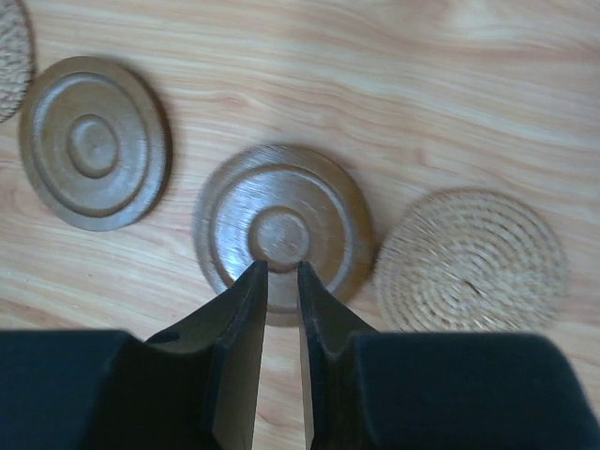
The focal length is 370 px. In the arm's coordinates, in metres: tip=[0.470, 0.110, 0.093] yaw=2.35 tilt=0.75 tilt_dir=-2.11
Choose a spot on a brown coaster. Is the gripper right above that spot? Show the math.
Brown coaster: pixel (279, 205)
Where the gripper would land: (311, 240)
Gap right in the picture ≈ -0.019 m
Gap up in the picture ≈ 0.020 m
Picture right, in the arm's axes = (cos(yaw), sin(yaw)) = (cos(2.35), sin(2.35)) = (-0.703, 0.711)
Picture up, in the arm's axes = (-sin(yaw), cos(yaw)) = (-0.711, -0.703)
Move = gap right * picture right + gap up * picture up = -0.019 * (-0.703, 0.711) + 0.020 * (-0.711, -0.703) = (-0.001, -0.028) m
New position = tip + move = (0.470, 0.110) + (-0.001, -0.028) = (0.469, 0.082) m
Length of the move = sqrt((-0.001)^2 + (-0.028)^2) = 0.028 m
Lined up (within 0.02 m)? 0.028 >= 0.02, so no
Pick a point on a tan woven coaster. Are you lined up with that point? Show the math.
Tan woven coaster: pixel (472, 262)
Where the gripper would land: (311, 240)
Gap right in the picture ≈ 0.088 m
Gap up in the picture ≈ -0.009 m
Picture right, in the arm's axes = (cos(yaw), sin(yaw)) = (cos(2.35), sin(2.35)) = (-0.703, 0.711)
Picture up, in the arm's axes = (-sin(yaw), cos(yaw)) = (-0.711, -0.703)
Move = gap right * picture right + gap up * picture up = 0.088 * (-0.703, 0.711) + (-0.009) * (-0.711, -0.703) = (-0.055, 0.069) m
New position = tip + move = (0.470, 0.110) + (-0.055, 0.069) = (0.415, 0.179) m
Length of the move = sqrt((-0.055)^2 + 0.069^2) = 0.088 m
Lined up (within 0.02 m)? 0.088 >= 0.02, so no
